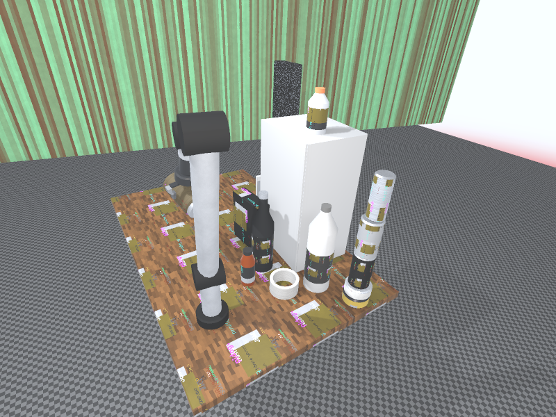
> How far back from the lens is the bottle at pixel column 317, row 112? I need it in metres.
0.917 m
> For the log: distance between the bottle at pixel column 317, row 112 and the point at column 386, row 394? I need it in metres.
1.353 m
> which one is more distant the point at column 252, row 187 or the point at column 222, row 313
the point at column 252, row 187
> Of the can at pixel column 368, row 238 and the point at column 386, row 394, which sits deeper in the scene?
the point at column 386, row 394
